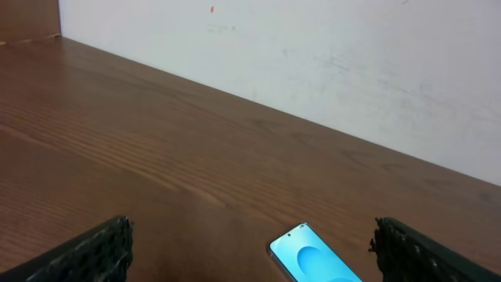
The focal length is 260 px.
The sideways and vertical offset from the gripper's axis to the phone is 2.5 in right and 6.7 in down.
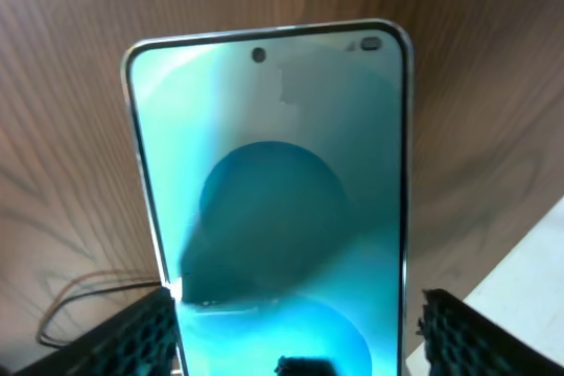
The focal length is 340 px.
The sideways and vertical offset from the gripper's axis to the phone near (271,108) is 0.2 in left and 2.1 in up.
